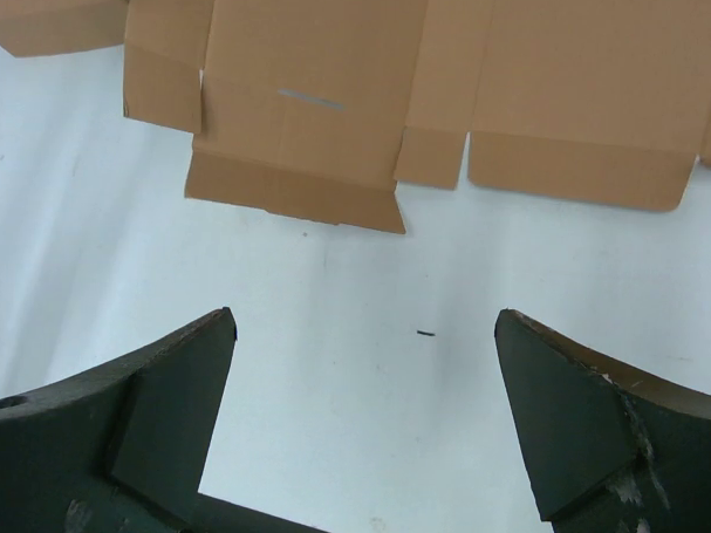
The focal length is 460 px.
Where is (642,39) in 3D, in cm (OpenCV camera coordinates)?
(22.8, -18.1, 35.4)

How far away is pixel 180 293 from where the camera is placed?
47.5cm

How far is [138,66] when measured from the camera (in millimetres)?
335

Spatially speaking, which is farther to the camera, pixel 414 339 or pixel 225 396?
pixel 225 396

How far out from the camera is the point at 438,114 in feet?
1.388

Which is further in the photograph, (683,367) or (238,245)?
(238,245)

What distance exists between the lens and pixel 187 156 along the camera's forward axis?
1.714 feet

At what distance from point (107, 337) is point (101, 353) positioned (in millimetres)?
17

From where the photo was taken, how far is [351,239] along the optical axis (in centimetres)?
42.7

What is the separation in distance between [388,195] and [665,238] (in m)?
0.230

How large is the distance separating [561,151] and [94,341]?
1.649 ft

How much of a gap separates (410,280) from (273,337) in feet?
0.455

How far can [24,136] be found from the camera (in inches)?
24.47

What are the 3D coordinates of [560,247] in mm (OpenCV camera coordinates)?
(167, -15, 368)

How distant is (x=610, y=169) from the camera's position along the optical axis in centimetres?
36.5

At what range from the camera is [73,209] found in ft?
1.824

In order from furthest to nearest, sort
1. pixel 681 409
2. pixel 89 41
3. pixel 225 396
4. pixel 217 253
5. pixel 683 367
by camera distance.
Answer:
pixel 89 41
pixel 217 253
pixel 225 396
pixel 683 367
pixel 681 409

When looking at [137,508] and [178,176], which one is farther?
[178,176]

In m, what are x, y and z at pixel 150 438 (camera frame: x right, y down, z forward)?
(-0.042, 0.036, 0.095)

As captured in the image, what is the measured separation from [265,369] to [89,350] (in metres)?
0.215

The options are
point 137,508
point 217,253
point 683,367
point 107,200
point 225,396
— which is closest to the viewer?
point 137,508

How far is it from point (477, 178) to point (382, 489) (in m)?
0.274

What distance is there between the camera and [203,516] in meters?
0.408
